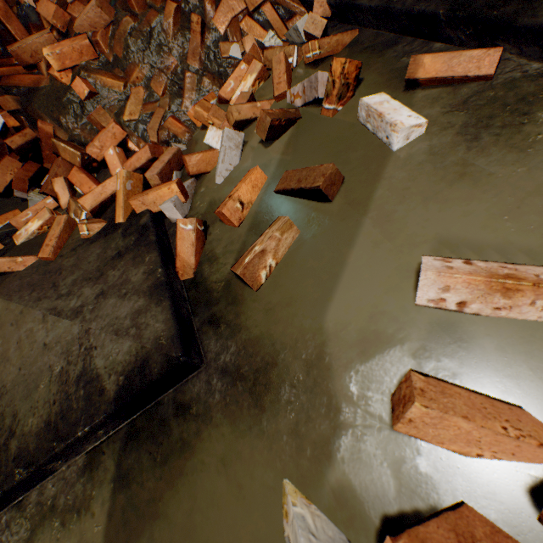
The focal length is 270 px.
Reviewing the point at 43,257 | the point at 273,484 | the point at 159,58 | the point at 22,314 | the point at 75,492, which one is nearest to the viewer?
the point at 273,484

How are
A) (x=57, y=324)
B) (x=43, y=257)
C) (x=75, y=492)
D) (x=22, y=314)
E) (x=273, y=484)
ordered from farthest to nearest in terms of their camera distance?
1. (x=43, y=257)
2. (x=22, y=314)
3. (x=57, y=324)
4. (x=75, y=492)
5. (x=273, y=484)

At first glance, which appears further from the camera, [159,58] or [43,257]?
[159,58]

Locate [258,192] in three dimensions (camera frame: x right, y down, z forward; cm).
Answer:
(-7, -41, 139)

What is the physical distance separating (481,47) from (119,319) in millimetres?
1929

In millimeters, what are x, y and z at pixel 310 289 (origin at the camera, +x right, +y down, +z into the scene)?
(143, 67, 1004)

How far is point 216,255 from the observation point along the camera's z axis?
133cm

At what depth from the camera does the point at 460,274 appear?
702 mm

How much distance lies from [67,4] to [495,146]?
290 cm

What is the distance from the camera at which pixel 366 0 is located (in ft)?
4.94

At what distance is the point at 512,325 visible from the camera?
0.69 meters

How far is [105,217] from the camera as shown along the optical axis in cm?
178

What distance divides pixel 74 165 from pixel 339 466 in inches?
105

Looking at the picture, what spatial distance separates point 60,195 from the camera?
80.7 inches

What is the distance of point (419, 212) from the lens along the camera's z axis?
0.94 m

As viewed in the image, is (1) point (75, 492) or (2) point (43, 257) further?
(2) point (43, 257)

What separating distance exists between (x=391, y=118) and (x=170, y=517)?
163 centimetres

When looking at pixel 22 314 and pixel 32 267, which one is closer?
pixel 22 314

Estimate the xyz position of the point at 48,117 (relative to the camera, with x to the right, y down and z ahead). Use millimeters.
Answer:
(-1661, -1149, 2025)

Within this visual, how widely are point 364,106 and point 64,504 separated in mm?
2078

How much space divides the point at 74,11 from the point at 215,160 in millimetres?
1622

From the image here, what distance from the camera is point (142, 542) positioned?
2.88ft

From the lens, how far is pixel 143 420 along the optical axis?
109 centimetres
